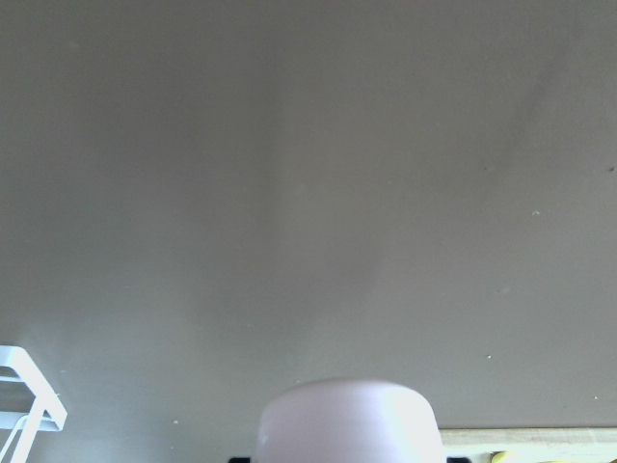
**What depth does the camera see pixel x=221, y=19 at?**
About 14.3 centimeters from the camera.

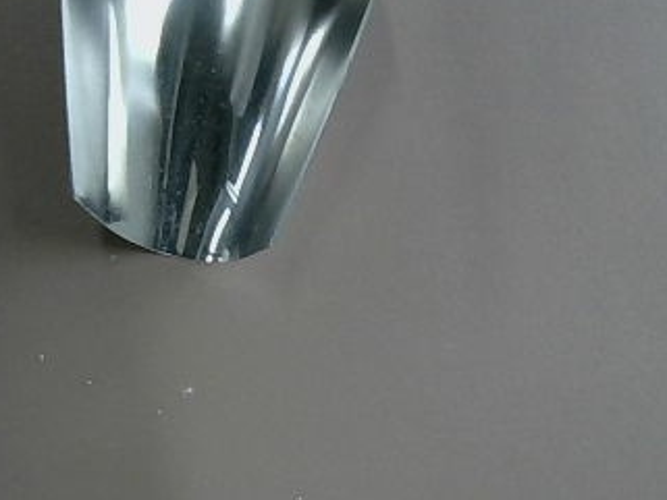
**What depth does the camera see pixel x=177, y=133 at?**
About 31.8 centimeters from the camera.

